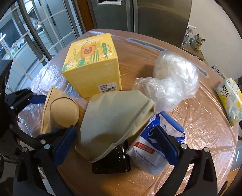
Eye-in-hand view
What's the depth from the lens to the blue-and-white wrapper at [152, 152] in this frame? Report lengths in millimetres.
87 millimetres.
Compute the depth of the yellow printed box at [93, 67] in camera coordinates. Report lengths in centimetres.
10.8 centimetres.
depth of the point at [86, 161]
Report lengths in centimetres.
11.6 centimetres.
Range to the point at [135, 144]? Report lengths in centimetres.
10.0 centimetres.
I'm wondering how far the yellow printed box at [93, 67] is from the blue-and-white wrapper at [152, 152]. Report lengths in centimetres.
12.2 centimetres.
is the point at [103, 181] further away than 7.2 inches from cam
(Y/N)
N.
